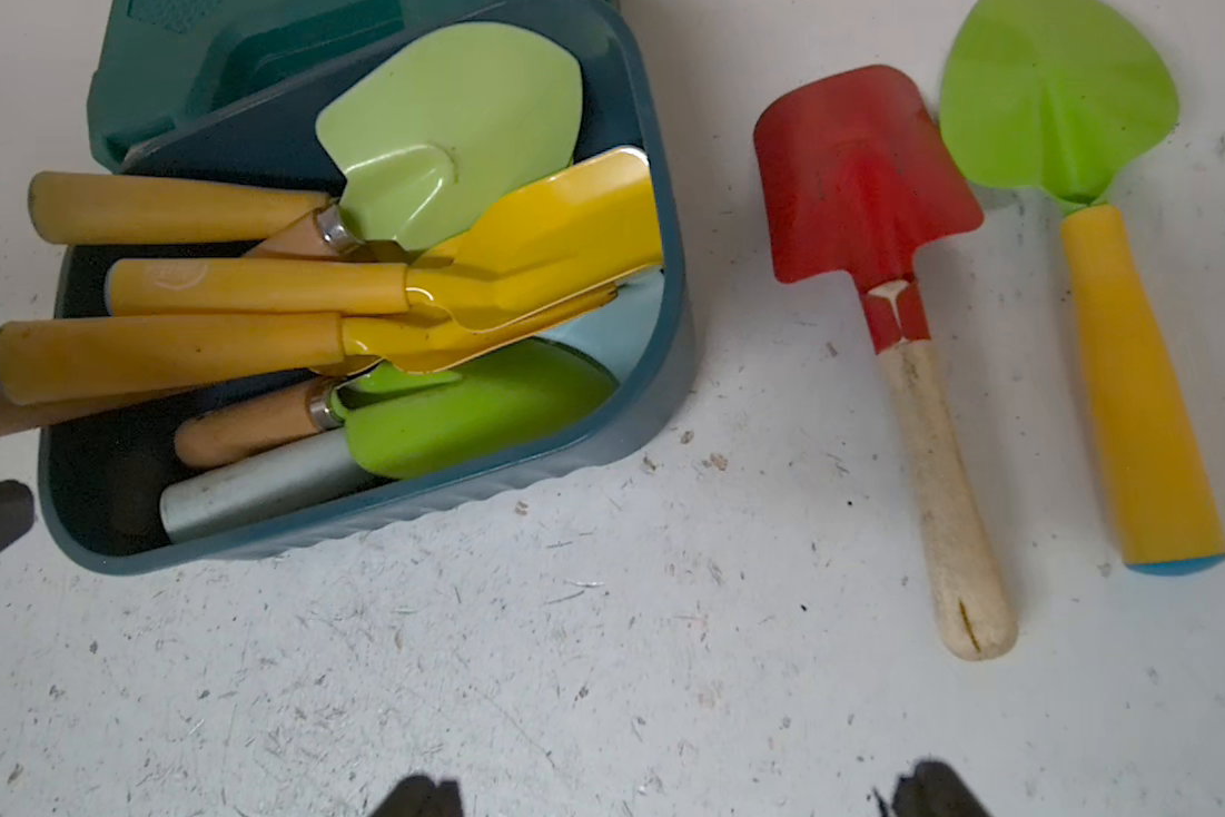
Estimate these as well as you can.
If a vertical line swept across the image from right to left, which would it hit last: the yellow shovel at 570,233 or the brown wooden handle at 978,622?
Answer:
the yellow shovel
Is the strip of image to the left of the red shovel at 859,177 narrower than the strip to its right?
Answer:
no
If you widened the canvas to add room next to the yellow handle at 1164,507 on the side away from the red shovel at 859,177, which edge would you extend, left or right?
Answer:
right
Which direction, right or left, would a camera pan that heads toward the brown wooden handle at 978,622?
Answer:
right
When adding a border on one side to centre the yellow handle at 1164,507, which side is left without a border, left or right?
Answer:
left
